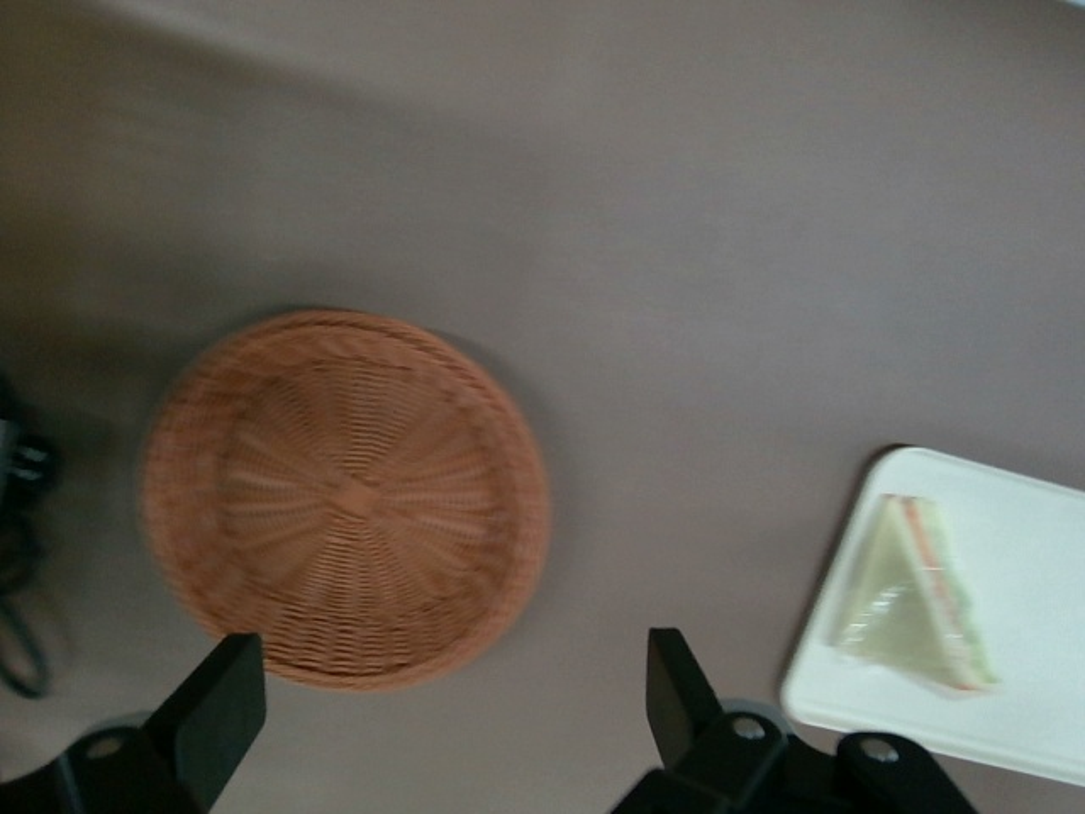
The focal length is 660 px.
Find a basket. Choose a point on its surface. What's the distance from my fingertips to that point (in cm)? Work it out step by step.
Where the fingertips would meet: pixel (498, 626), depth ~ 16.3 cm
Basket: pixel (348, 504), depth ~ 52.7 cm
Ahead = object depth - fingertip depth = 52.7 - 16.3 = 36.4 cm
Right of the fingertips ~ -14.7 cm
Down from the fingertips ~ 1.9 cm
Straight-line distance = sqrt(ahead**2 + right**2 + down**2) = sqrt(36.4**2 + (-14.7)**2 + 1.9**2) = 39.3 cm
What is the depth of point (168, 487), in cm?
47.6
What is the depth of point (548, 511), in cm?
54.2
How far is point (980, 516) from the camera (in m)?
0.554
